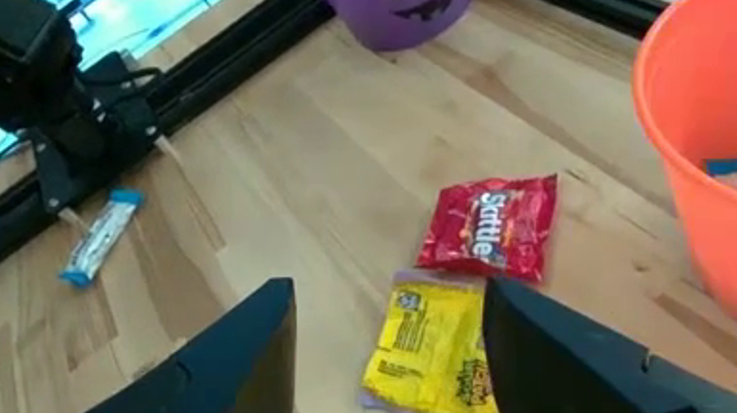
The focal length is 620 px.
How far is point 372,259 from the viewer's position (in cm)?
39.3

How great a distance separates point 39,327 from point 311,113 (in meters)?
0.275

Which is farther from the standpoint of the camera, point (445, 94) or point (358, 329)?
point (445, 94)

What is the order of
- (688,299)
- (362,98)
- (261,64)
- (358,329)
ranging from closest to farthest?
(688,299)
(358,329)
(362,98)
(261,64)

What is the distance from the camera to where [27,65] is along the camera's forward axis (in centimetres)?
45.8

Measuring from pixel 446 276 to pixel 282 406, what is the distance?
27.8cm

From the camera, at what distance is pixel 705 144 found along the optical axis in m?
0.305

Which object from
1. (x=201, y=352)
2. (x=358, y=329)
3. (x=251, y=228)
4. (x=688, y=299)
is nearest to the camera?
(x=201, y=352)

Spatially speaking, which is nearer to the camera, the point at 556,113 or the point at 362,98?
the point at 556,113

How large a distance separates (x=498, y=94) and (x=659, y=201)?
0.141 meters

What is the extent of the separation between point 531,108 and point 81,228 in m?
0.391

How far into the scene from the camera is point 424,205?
405mm

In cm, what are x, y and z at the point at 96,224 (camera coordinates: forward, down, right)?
(50.6, 1.5, -22.7)

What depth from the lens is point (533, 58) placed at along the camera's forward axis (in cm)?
45.0

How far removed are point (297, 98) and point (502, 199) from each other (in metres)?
0.230

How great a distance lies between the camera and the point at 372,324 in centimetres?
36.3

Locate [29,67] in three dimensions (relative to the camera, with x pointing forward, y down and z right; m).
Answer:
(0.460, -0.106, -0.260)

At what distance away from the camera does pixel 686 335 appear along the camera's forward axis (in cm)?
29.4

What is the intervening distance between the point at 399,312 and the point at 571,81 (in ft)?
0.655

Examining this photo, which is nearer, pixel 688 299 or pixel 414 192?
pixel 688 299

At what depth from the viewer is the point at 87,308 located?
469mm

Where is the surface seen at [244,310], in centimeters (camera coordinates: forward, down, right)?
(8.9, 1.5, -1.8)

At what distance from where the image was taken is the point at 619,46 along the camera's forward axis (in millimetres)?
424
